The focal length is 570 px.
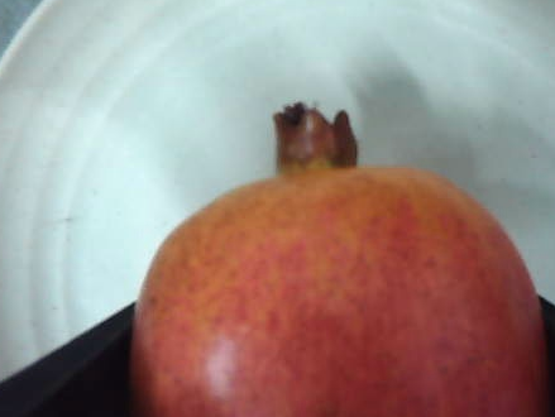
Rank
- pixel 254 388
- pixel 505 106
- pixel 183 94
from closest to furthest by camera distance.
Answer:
pixel 254 388, pixel 505 106, pixel 183 94

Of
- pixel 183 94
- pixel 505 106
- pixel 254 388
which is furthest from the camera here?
pixel 183 94

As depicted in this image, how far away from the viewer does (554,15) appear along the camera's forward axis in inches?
4.90

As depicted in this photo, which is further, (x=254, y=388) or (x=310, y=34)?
(x=310, y=34)

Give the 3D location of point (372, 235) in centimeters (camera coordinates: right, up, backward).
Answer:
(1.3, -0.4, -8.1)

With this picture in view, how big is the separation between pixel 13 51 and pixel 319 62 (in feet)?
0.238

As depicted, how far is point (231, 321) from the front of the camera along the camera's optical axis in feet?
0.258

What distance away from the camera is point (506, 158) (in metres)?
0.133

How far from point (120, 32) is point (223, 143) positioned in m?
0.037

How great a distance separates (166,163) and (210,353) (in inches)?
3.50

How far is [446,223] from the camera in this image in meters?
0.085

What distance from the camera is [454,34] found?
0.437 ft

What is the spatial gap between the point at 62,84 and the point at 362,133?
0.077 metres

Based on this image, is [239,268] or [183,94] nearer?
[239,268]

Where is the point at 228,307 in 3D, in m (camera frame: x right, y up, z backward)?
(-0.007, -0.013, -0.080)

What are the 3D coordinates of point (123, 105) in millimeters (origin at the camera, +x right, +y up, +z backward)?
(-40, 27, -155)

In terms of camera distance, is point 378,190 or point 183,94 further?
point 183,94

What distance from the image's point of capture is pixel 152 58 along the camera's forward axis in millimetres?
150

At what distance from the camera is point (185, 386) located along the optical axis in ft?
0.262

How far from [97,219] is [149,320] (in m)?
0.082

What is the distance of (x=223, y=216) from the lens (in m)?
0.089

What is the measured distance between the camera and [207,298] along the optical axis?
0.268 feet

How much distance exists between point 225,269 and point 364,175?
0.027m
